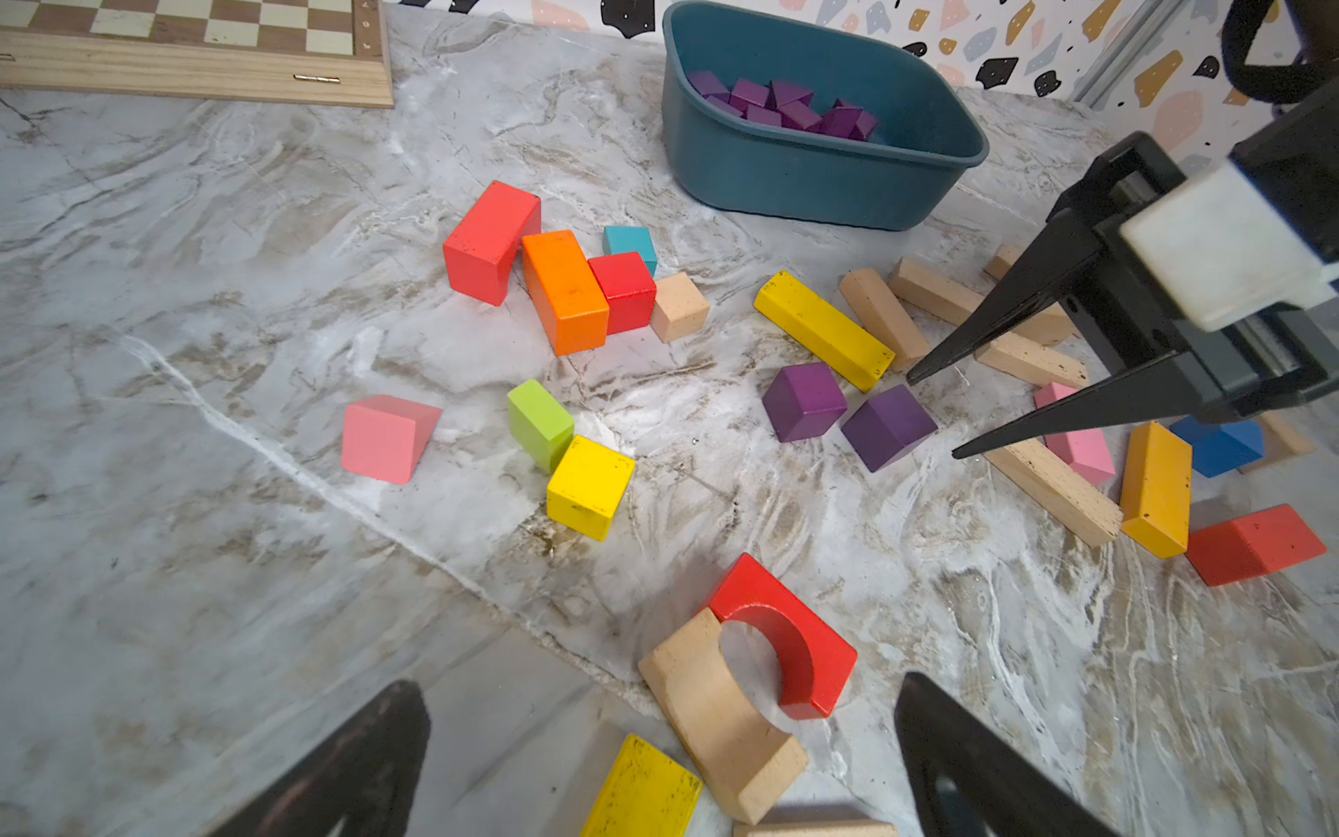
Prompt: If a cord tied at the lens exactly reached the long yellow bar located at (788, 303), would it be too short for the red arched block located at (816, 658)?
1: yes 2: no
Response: 2: no

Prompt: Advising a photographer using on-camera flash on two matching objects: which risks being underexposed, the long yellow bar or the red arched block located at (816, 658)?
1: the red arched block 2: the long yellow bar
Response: 2: the long yellow bar

